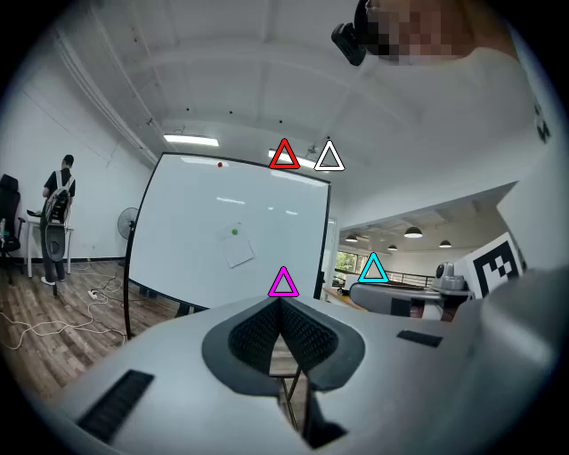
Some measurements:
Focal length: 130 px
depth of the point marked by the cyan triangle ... 4510 millimetres
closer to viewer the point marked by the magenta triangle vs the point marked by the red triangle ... The point marked by the magenta triangle
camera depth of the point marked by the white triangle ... 3117 millimetres
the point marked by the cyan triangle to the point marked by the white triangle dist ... 4318 millimetres
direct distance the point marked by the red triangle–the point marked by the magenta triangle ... 2224 millimetres
